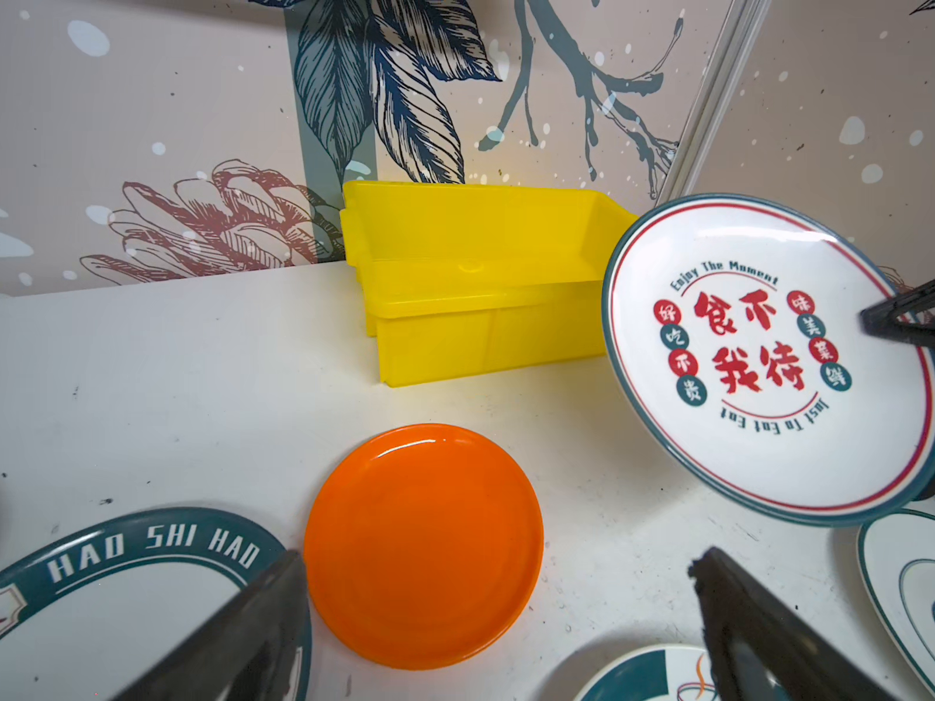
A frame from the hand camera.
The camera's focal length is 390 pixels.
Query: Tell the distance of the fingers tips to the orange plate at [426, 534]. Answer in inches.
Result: 8
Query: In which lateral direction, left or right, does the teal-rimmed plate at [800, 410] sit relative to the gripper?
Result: right
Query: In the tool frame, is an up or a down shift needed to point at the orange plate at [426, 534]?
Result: down
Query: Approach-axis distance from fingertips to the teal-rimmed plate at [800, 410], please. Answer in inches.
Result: 5
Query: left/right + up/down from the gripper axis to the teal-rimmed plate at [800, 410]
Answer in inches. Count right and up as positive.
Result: [7, -2]
